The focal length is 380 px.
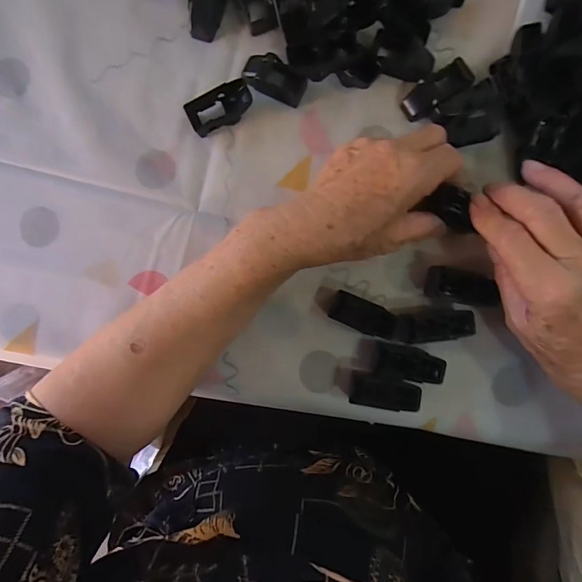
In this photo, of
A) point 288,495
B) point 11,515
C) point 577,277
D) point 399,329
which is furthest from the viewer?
point 288,495

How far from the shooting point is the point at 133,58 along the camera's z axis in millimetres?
301

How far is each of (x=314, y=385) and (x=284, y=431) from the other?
10.9 cm

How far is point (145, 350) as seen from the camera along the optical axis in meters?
0.234

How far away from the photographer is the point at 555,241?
8.84 inches

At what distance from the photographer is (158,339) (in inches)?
9.23

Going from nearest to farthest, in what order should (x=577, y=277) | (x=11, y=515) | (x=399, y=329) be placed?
(x=11, y=515), (x=577, y=277), (x=399, y=329)

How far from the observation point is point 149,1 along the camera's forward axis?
29.7cm

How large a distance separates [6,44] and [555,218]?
419 mm

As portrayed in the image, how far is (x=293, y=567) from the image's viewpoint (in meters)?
0.238

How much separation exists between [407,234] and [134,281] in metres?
0.208

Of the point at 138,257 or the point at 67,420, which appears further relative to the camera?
the point at 138,257

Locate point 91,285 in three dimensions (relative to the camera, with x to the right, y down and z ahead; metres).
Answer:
(-0.156, -0.005, 0.297)

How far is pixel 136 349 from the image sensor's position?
234 mm

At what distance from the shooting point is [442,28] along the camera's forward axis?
11.69 inches

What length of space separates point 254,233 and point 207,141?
11.3cm

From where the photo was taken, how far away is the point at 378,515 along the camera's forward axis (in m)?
0.312

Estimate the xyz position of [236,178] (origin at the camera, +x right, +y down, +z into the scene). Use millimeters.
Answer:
(-43, -88, 297)

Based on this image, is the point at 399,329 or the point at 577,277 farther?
the point at 399,329

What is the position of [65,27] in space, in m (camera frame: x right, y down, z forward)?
(-0.179, -0.209, 0.300)

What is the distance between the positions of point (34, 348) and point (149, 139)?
7.44 inches

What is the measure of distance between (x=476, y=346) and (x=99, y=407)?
0.266m

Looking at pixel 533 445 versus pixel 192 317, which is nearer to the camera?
pixel 192 317
